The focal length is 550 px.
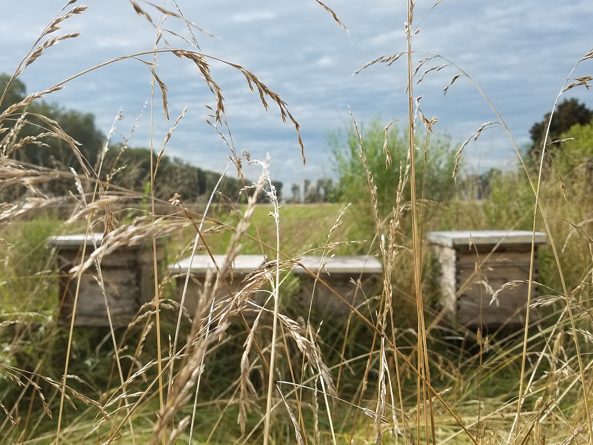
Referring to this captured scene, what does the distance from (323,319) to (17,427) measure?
5.46 ft

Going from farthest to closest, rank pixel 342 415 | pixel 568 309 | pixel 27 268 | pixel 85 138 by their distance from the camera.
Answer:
pixel 85 138, pixel 27 268, pixel 342 415, pixel 568 309

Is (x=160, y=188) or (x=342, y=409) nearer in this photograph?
(x=342, y=409)

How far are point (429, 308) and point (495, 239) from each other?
1.95 feet

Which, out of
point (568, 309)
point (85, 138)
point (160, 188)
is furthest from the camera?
point (85, 138)

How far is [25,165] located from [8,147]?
125 cm

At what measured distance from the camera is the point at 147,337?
3324mm

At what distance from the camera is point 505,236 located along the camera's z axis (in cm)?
317

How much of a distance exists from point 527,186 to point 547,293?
6.82 ft

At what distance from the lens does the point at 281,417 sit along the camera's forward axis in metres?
2.63

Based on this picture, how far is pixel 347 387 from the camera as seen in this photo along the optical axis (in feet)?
10.1

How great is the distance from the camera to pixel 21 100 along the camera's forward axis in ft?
3.37

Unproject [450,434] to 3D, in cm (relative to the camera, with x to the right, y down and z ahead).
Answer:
(59, 81, 211)

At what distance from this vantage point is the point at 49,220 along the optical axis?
5.16m

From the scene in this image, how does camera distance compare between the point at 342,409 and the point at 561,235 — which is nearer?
the point at 342,409

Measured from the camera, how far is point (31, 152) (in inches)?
533

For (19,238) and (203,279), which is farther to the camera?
(19,238)

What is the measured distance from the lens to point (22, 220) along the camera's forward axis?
514cm

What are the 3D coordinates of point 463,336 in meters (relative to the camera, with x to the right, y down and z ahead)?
(1.05, 0.71, 3.42)

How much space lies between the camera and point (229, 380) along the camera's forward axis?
310 cm

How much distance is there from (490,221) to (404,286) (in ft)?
7.70

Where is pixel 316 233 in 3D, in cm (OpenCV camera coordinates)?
(17, 10, 467)

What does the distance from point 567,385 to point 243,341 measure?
1.83m
